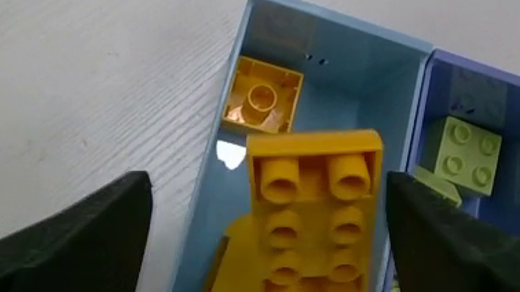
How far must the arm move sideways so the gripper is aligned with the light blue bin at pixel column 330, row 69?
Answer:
27 mm to the right
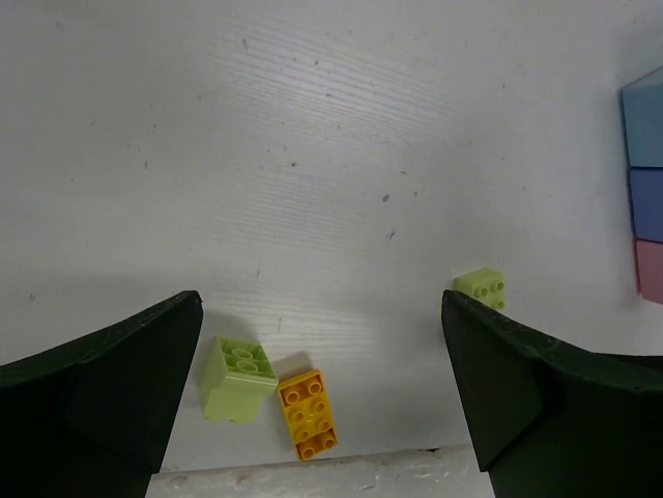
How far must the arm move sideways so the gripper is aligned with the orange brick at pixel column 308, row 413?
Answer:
12 mm to the left
